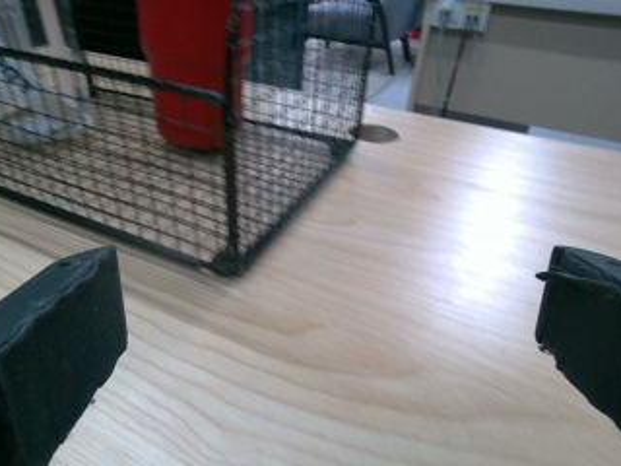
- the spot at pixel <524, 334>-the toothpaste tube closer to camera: not visible
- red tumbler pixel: <185, 66>
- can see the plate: no
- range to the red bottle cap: can't see any red bottle cap
